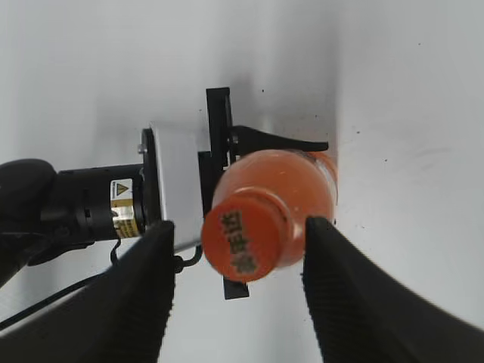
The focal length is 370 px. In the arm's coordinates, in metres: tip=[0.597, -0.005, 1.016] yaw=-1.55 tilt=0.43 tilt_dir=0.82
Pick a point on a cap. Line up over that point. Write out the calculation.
Cap: pixel (246, 243)
Going straight down, the gripper lands at: (240, 245)
Gap right in the image ≈ 0.002 m
Gap up in the image ≈ 0.001 m
Image right, in the arm's axes = (cos(yaw), sin(yaw)) = (cos(-1.55), sin(-1.55)) = (0.021, -1.000)
Image up, in the arm's axes = (-sin(yaw), cos(yaw)) = (1.000, 0.021)
Move = gap right × image right + gap up × image up = 0.002 × (0.021, -1.000) + 0.001 × (1.000, 0.021) = (0.001, -0.002) m
Goal = tip + move = (0.597, -0.005) + (0.001, -0.002) = (0.598, -0.007) m
Length of the move = √(0.001² + (-0.002)²) = 0.002 m
Lined up already (within 0.02 m)? 0.002 < 0.02, so yes
